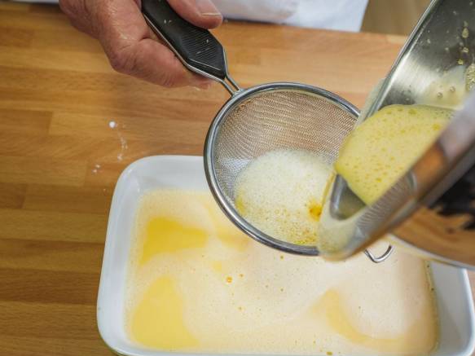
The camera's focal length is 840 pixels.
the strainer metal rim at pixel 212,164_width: 110 mm
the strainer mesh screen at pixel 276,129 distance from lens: 690 mm
